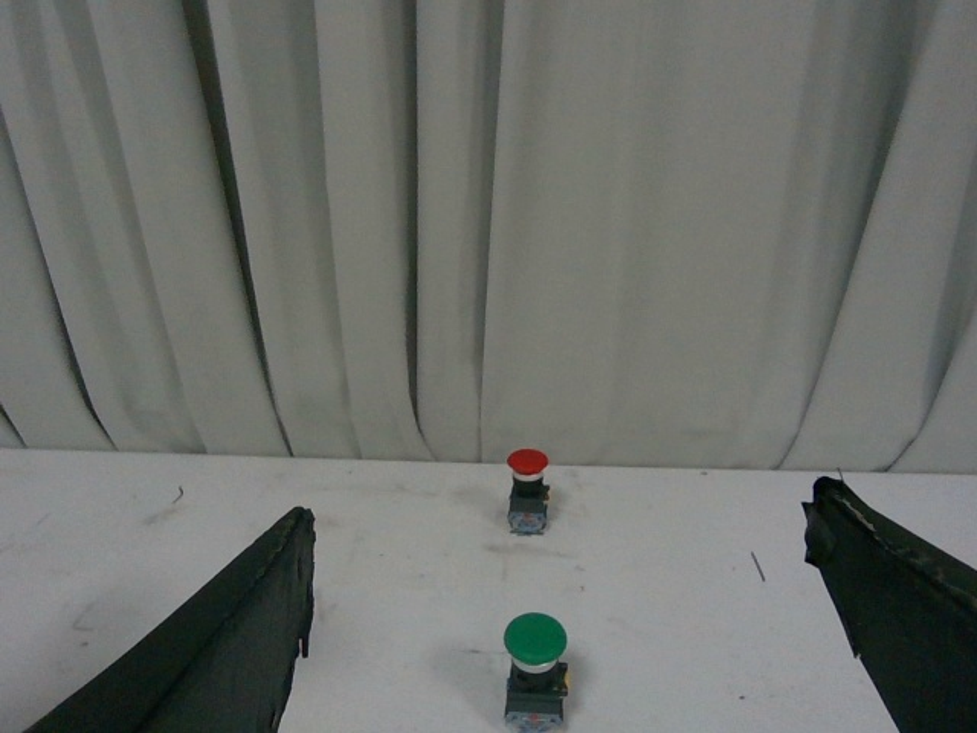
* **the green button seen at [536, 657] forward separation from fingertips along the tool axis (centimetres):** 14.3
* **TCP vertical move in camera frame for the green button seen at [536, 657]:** down
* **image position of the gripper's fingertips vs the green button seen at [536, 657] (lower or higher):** higher
